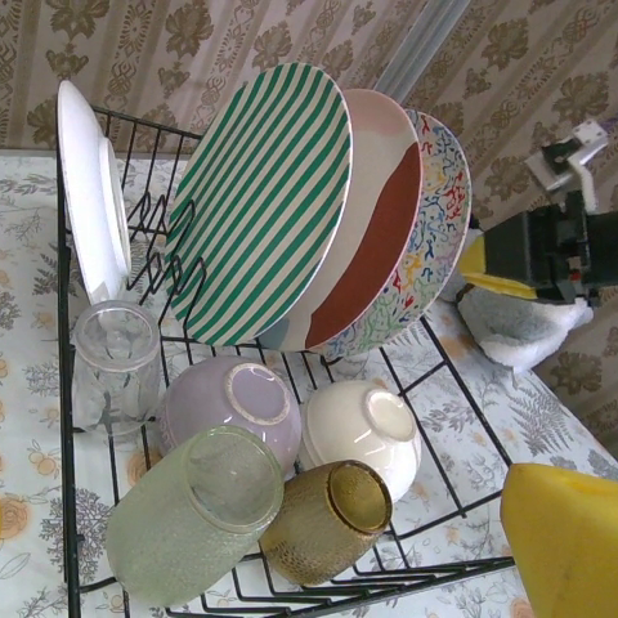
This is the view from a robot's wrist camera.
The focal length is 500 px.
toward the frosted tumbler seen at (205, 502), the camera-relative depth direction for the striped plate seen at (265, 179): closer
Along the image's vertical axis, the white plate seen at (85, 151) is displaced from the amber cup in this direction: up.
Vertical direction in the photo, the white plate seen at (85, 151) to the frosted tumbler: down.
